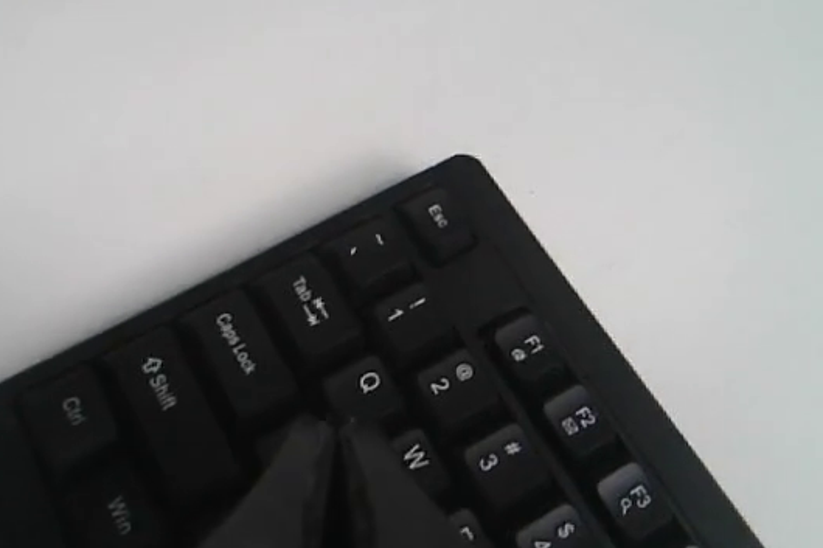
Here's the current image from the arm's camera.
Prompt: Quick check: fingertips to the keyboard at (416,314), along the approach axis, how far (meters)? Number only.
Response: 0.063

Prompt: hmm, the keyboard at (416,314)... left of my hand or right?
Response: right

